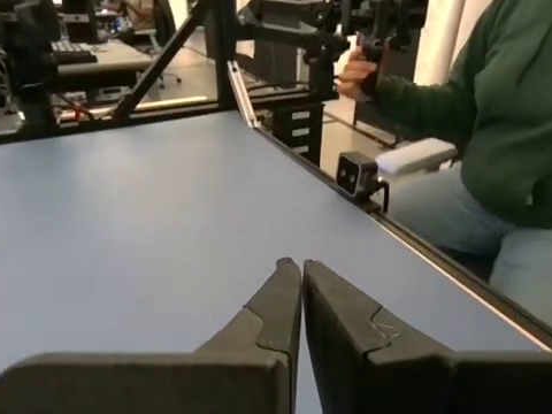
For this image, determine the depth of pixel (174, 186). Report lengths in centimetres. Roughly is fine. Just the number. 50
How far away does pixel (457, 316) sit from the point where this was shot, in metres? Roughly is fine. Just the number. 0.30
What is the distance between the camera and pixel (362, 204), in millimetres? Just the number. 454
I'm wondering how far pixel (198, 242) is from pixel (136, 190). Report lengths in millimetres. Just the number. 157
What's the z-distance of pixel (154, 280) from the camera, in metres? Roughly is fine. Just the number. 0.34
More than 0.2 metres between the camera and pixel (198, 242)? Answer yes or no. yes
